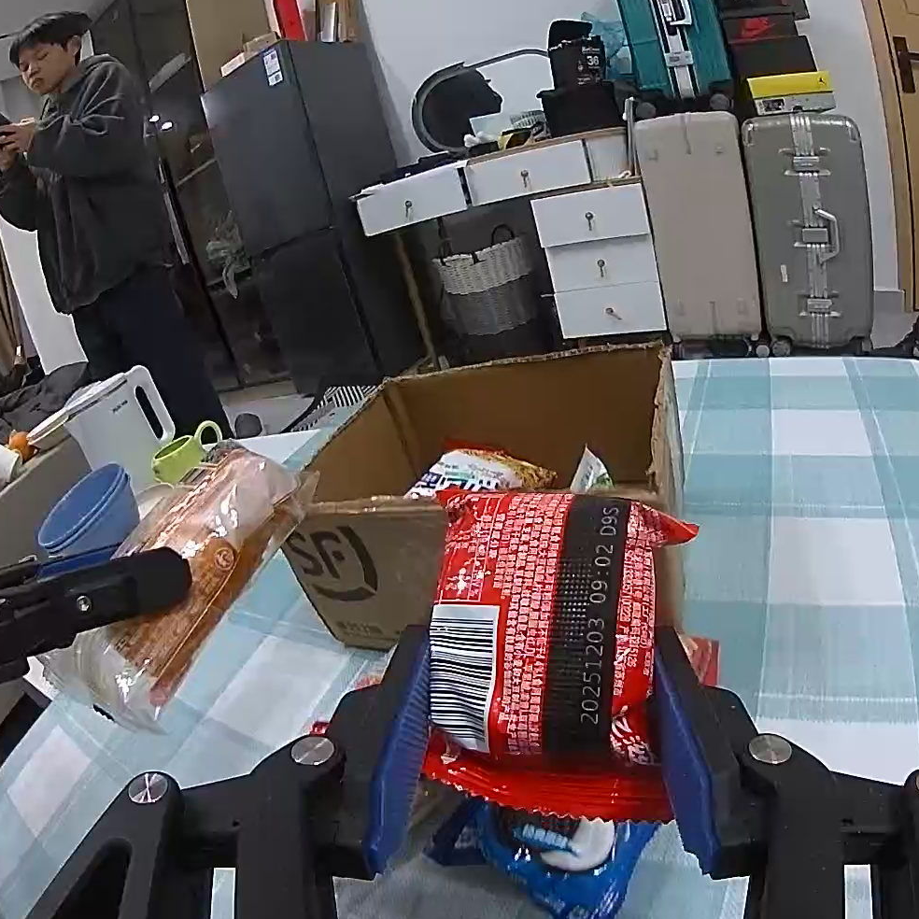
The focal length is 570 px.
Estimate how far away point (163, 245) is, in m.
1.42
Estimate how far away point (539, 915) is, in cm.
19.9
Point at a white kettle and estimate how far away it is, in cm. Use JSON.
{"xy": [120, 421], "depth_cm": 92.4}
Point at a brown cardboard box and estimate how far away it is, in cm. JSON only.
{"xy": [363, 556], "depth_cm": 30.5}
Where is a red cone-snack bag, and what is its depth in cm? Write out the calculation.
Pixel: (545, 602)
Edge pixels: (432, 620), (653, 634)
Span in pixels = sqrt((653 - 432)^2 + (634 - 620)^2) = 221 px
True span ≈ 4.8 cm
Depth = focal length * true span / span in pixels = 570 * 4.8 / 221 = 12.4 cm
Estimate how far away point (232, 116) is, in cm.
198.2
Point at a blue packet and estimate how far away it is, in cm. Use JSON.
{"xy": [582, 901], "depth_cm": 18.4}
